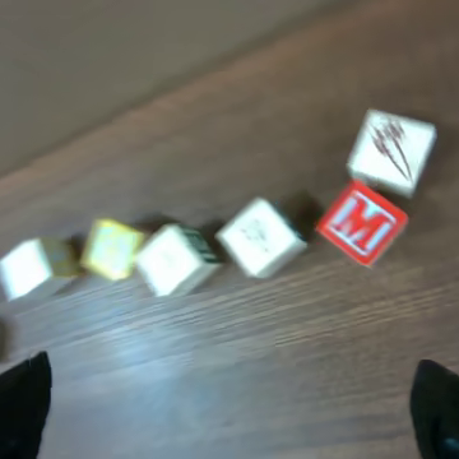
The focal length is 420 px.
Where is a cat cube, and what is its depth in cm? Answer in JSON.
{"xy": [176, 260], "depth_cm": 22.1}
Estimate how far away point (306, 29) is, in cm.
23.8
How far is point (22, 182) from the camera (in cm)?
30.4
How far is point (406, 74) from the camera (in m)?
0.218
